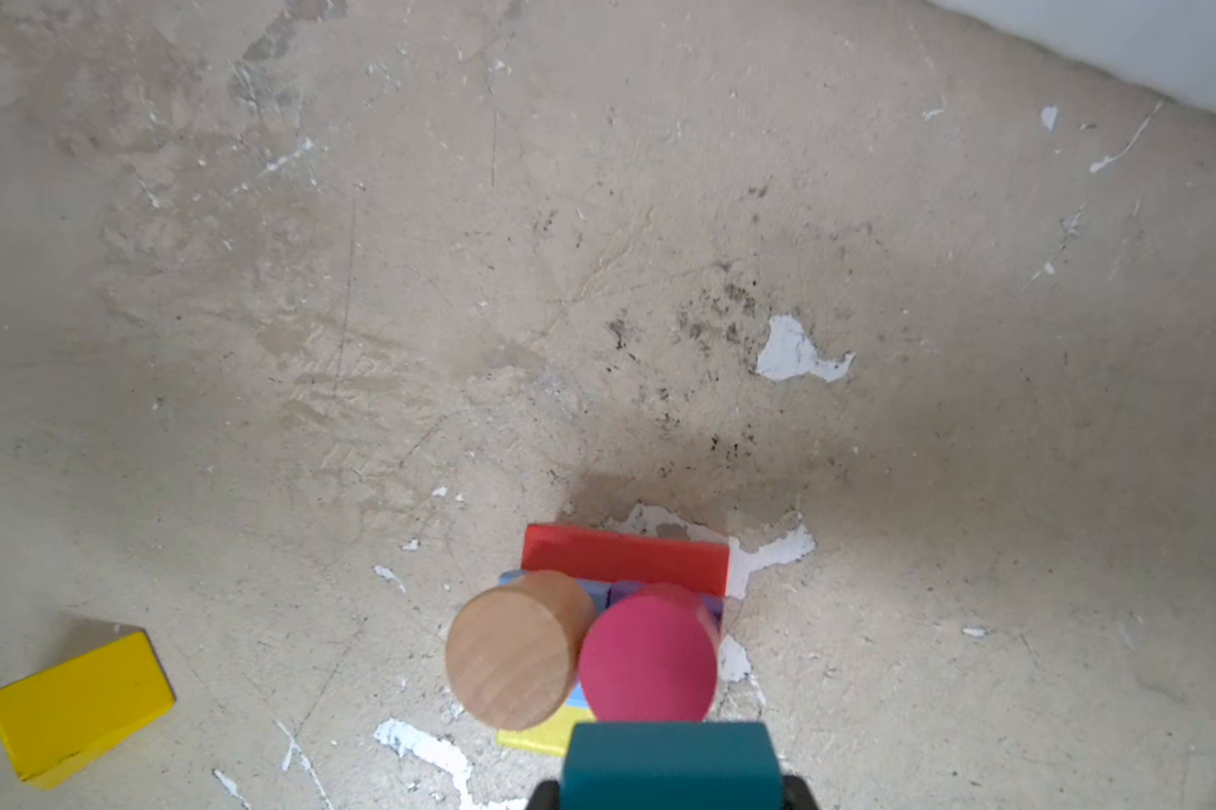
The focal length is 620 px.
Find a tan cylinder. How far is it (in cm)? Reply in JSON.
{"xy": [517, 633], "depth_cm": 13.4}
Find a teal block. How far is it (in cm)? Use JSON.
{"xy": [670, 789], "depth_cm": 8.4}
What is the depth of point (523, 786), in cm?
20.7
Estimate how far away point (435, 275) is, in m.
0.22
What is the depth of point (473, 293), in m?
0.22
